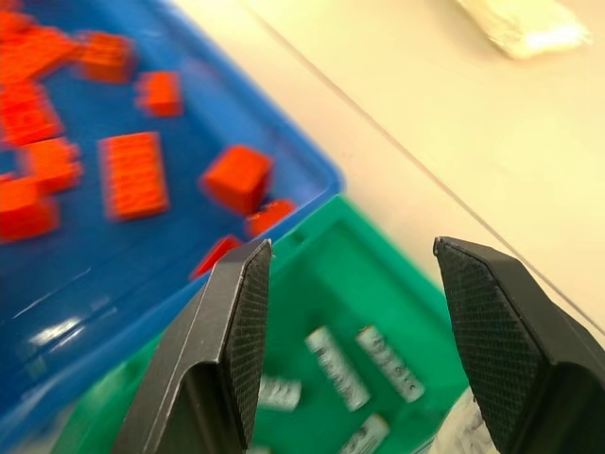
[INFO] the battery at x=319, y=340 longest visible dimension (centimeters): 4.8
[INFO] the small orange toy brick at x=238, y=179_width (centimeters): 3.8
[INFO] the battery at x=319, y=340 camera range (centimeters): 21.6
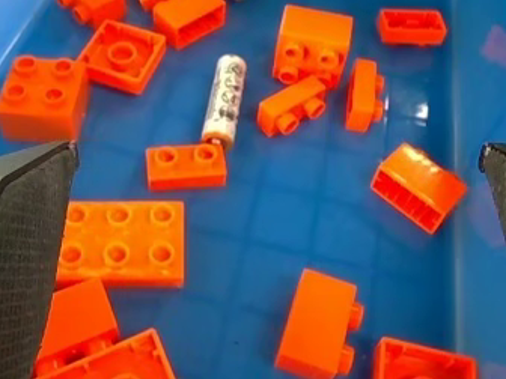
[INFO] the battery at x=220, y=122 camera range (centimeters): 23.6
